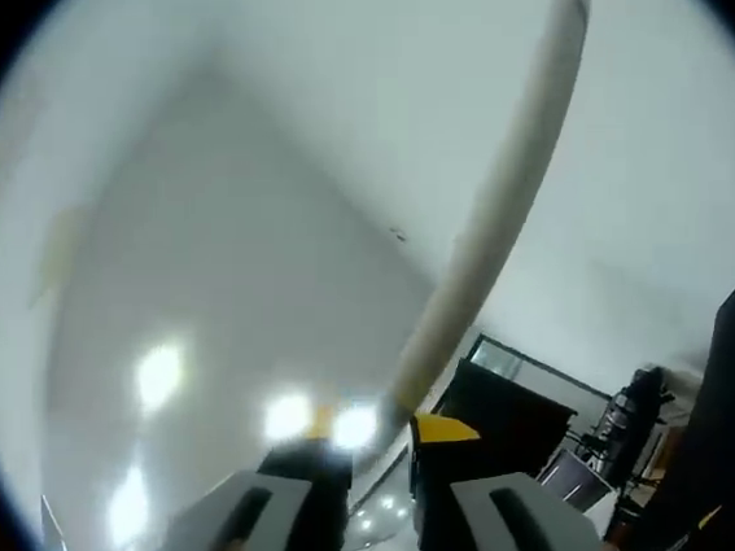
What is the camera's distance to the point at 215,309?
1.477 metres

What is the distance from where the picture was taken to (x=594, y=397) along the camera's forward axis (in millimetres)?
1683

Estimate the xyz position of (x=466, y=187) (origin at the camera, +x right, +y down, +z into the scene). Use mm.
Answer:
(361, -331, 932)

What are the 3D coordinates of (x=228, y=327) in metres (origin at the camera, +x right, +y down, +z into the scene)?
(-0.874, 0.315, 1.540)

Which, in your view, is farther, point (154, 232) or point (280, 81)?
point (154, 232)

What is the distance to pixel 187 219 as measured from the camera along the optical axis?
4.201 ft

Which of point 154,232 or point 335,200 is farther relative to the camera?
point 335,200

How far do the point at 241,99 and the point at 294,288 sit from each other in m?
1.285

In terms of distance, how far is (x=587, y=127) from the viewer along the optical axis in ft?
1.209

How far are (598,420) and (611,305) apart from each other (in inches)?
73.03

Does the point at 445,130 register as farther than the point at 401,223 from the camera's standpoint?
No

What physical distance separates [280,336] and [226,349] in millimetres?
387

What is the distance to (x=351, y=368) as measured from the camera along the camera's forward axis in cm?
210.1

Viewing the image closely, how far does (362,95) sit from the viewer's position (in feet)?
2.632

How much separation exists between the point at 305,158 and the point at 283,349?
1.271m

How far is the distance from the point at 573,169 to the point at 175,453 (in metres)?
2.630

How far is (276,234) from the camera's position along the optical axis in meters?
1.618

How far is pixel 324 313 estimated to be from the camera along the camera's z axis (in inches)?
74.38

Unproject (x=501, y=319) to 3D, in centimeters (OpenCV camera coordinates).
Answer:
(105.7, 34.3, 196.7)

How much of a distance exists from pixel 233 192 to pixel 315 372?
138.2cm

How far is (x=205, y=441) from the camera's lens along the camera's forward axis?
1.489 m

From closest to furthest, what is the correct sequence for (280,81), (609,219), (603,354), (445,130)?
(609,219) → (445,130) → (280,81) → (603,354)

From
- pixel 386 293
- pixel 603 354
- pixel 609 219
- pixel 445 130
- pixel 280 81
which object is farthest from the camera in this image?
pixel 386 293
